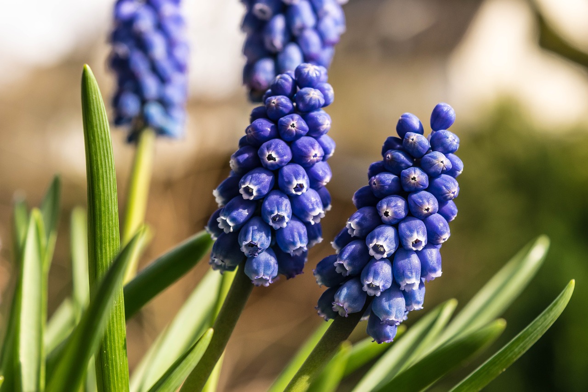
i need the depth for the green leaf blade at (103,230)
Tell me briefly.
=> 10.8 cm from the camera.
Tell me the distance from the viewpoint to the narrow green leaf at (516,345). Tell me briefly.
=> Approximately 11.5 cm.
